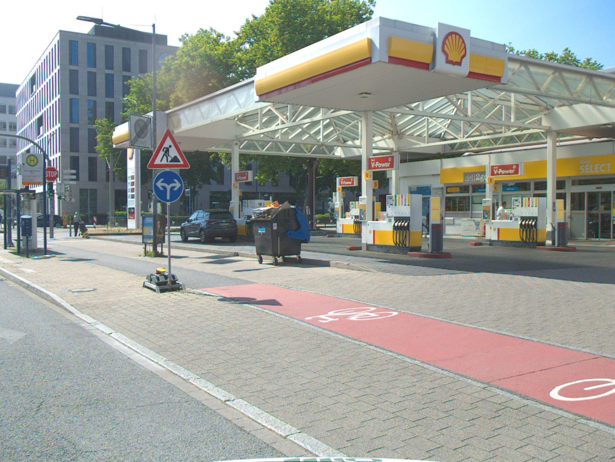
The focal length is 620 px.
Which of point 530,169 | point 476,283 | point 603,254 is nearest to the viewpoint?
point 476,283

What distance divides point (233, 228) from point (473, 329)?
22.6 meters

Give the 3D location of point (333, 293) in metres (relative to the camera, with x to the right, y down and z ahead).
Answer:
(0.46, 1.08, 11.28)

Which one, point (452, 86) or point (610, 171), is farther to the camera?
point (610, 171)

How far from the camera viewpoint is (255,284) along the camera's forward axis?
12.8 metres

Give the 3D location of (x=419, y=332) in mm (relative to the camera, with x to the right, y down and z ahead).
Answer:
(1407, 1208, 7831)

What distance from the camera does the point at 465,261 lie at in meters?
18.2

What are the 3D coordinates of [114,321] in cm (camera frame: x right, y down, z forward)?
(-291, 130, 935)

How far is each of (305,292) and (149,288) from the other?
3.31 meters

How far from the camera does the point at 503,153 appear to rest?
32.4m

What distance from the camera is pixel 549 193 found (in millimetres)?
29220

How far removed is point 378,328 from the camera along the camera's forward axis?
26.1 feet

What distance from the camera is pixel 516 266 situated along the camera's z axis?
1661cm

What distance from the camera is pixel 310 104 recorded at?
21.6 metres

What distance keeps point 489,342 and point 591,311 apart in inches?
93.3

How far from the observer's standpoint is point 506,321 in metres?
8.24

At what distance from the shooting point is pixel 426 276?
517 inches

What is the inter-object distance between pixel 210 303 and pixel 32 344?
132 inches

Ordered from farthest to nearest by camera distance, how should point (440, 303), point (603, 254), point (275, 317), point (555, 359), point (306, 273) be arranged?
1. point (603, 254)
2. point (306, 273)
3. point (440, 303)
4. point (275, 317)
5. point (555, 359)

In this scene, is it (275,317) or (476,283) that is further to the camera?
(476,283)

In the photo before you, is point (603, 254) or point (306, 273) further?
point (603, 254)

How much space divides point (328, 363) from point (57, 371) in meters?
2.80

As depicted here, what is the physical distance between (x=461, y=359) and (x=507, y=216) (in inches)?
830
